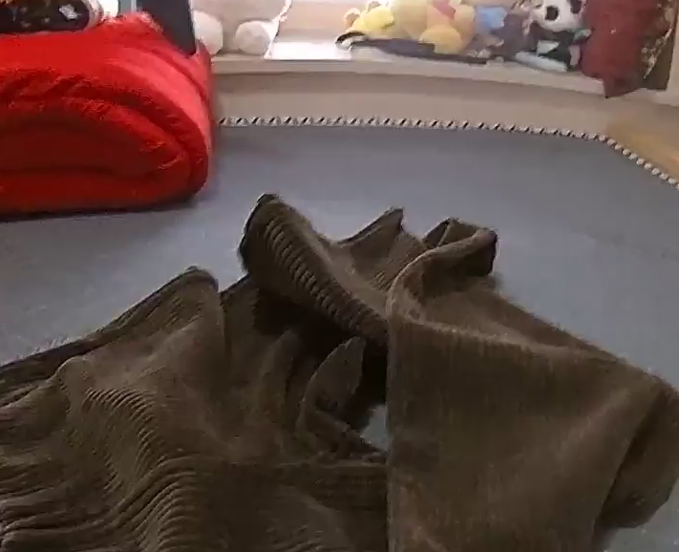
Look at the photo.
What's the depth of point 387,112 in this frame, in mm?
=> 1503
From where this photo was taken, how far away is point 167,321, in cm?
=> 56.2
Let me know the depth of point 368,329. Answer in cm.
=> 49.8
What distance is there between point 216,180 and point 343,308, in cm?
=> 63.5
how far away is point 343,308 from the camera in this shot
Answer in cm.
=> 51.1
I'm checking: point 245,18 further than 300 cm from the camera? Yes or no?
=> No
